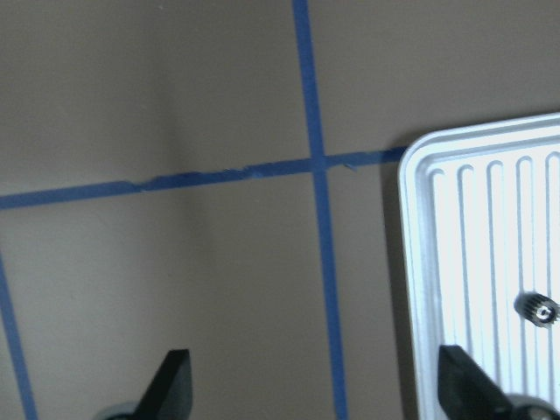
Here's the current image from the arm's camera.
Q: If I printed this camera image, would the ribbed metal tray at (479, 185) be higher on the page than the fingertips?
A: yes
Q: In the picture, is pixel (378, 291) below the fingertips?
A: no
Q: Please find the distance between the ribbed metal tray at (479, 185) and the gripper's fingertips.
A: approx. 18.7 cm
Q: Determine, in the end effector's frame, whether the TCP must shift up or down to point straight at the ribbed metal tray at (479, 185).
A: up
